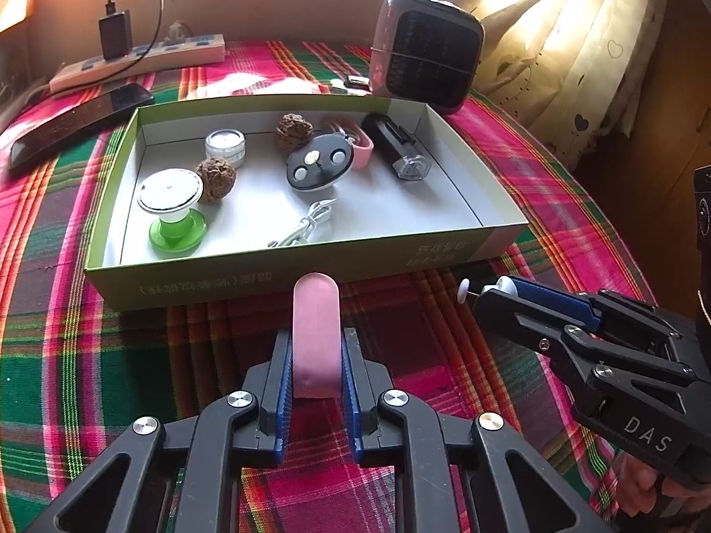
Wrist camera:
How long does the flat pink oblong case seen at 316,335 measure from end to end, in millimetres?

It comes to about 48 millimetres.

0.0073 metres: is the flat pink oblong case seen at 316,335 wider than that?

Yes.

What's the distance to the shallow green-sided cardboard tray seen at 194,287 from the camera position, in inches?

Approximately 5.1 inches.

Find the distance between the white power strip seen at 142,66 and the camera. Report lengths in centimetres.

The white power strip seen at 142,66 sits about 30.0 centimetres away.

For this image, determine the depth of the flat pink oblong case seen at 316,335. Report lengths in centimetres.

It's 10.9 centimetres away.

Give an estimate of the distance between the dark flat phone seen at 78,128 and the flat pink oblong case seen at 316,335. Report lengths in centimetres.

That's roughly 27.6 centimetres.

